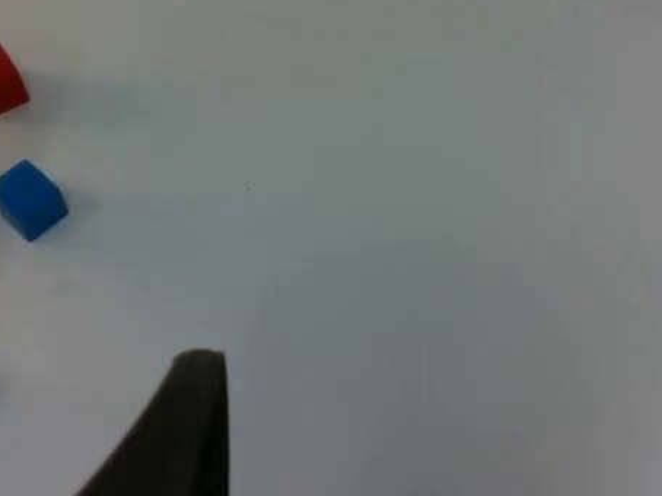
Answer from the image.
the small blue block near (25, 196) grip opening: 1.2 in
